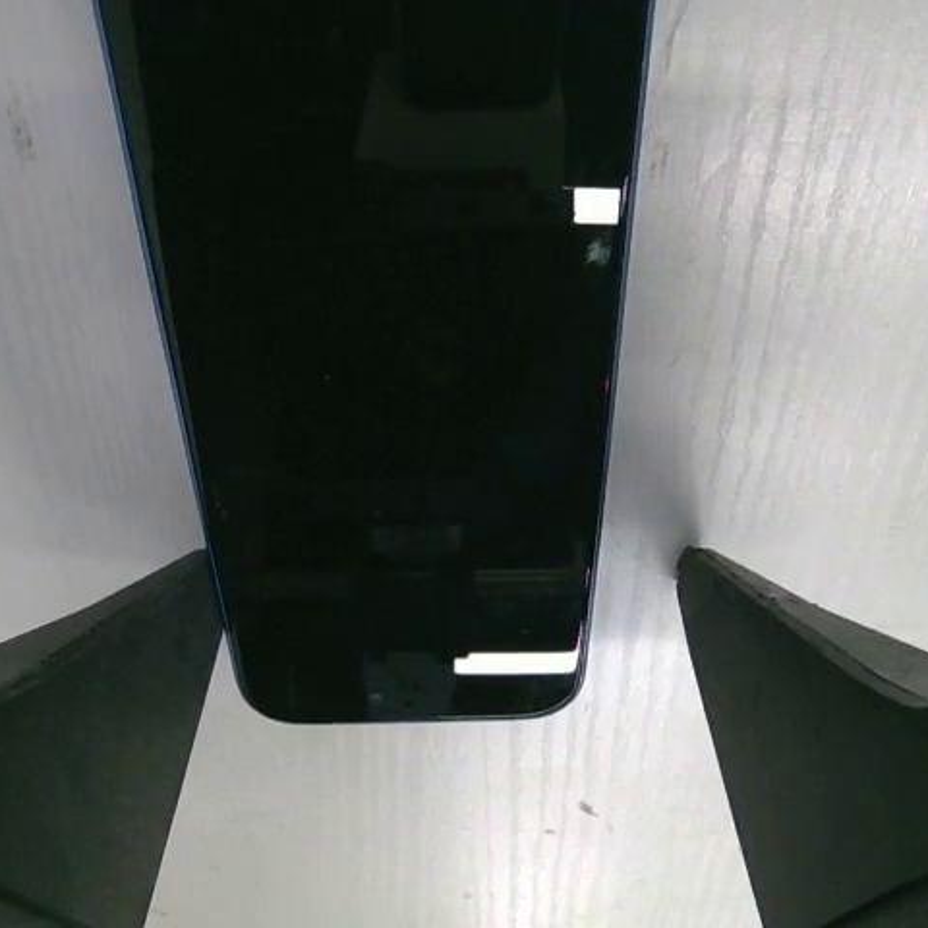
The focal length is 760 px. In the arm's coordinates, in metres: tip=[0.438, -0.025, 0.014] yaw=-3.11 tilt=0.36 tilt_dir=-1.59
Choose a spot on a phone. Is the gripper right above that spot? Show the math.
Phone: at (385, 184)
Where the gripper would land: (452, 563)
Error right in the image ~ -0.009 m
Error up in the image ~ 0.071 m
Image right, in the arm's axes = (cos(yaw), sin(yaw)) = (cos(-3.11), sin(-3.11)) = (-1.000, -0.032)
Image up, in the arm's axes = (-sin(yaw), cos(yaw)) = (0.032, -1.000)
Move = error right * image right + error up * image up = -0.009 * (-1.000, -0.032) + 0.071 * (0.032, -1.000) = (0.011, -0.071) m
New position = tip + move = (0.438, -0.025) + (0.011, -0.071) = (0.449, -0.096) m
Length of the move = sqrt(0.011**2 + (-0.071)**2) = 0.072 m
Lined up (within 0.02 m)? 0.072 >= 0.02, so no
